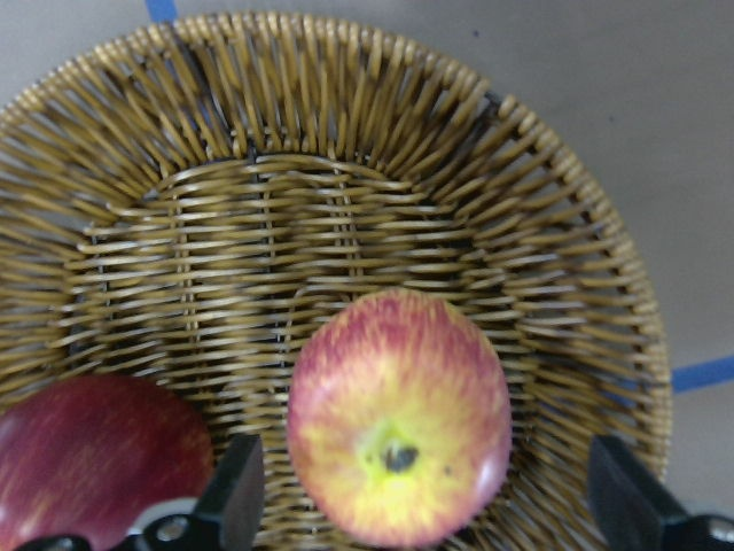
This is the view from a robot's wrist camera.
Along the camera's viewing axis, the basket located at (x=344, y=149) is 198 millimeters out.
Point (x=501, y=348) has a depth from the camera of 214 millimeters.
The direct distance between the basket located at (x=344, y=149) and point (x=490, y=134) works out to 53 millimeters.
